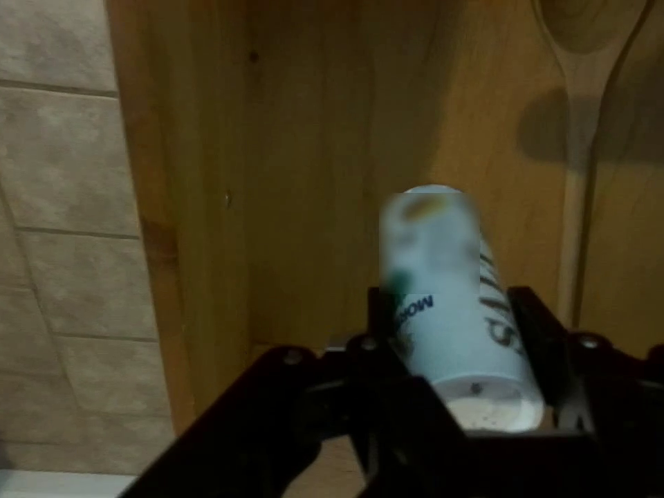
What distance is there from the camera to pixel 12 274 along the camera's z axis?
3.755ft

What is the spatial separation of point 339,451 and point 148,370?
1130 mm

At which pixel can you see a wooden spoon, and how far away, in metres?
(582, 124), 0.276 metres

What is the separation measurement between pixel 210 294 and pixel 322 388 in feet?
0.420

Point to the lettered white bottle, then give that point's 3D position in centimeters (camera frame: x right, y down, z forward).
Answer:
[468, 339], at (3.9, 2.6, 14.2)

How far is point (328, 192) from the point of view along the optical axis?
0.317 m

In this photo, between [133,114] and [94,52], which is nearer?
[133,114]

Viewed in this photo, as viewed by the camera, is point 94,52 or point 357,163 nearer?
point 357,163

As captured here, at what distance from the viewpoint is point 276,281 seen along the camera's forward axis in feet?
1.196

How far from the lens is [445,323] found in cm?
14.8

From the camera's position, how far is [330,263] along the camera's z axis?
352 mm

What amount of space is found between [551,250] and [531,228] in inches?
0.95

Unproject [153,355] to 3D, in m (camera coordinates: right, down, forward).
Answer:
(-0.445, 0.267, 1.300)

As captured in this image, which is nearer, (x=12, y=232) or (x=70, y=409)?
(x=12, y=232)

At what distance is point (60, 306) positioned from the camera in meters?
1.200

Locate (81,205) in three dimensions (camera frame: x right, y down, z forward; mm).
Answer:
(-492, -85, 1032)

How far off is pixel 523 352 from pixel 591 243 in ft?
0.720

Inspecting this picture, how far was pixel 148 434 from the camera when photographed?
151.0cm

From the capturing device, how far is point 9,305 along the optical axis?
3.937 ft
